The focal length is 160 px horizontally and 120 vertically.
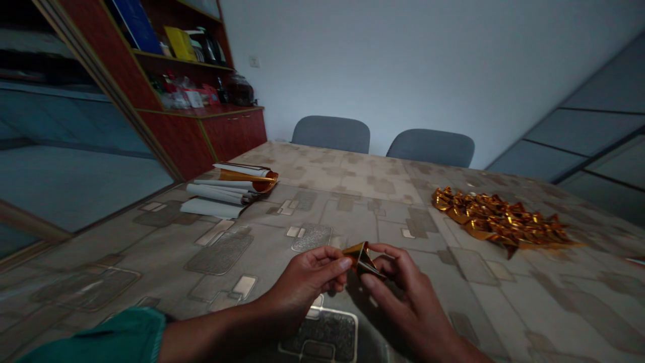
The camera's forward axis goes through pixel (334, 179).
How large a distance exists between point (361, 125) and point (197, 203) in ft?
2.506

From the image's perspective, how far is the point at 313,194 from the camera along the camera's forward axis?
43.5 centimetres

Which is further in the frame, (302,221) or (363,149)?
(363,149)

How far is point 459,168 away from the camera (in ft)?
2.440

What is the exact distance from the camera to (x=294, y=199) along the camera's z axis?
1.326ft

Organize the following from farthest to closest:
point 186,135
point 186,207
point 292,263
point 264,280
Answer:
point 186,135, point 186,207, point 264,280, point 292,263

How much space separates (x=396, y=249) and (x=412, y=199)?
316mm

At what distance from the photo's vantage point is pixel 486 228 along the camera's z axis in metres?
0.363

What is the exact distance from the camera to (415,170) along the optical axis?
66.9 cm

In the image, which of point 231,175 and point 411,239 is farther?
point 231,175

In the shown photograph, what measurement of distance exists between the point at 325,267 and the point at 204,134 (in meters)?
1.323

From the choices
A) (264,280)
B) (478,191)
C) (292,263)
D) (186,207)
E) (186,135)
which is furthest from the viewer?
(186,135)

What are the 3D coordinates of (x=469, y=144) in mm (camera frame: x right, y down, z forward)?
(665, -229, 782)

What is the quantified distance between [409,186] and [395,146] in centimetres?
35.5

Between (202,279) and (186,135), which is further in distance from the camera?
(186,135)

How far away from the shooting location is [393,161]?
0.719 m

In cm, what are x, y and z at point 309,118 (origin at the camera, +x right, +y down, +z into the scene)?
(-12.0, -39.0, 76.4)

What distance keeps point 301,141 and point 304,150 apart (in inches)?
4.99

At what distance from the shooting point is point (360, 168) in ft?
2.016

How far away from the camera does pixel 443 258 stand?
0.996 feet

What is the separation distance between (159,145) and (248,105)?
83.5cm

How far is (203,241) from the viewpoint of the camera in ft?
0.913

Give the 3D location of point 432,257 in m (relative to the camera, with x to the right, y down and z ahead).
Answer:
(0.188, 0.199, 0.304)
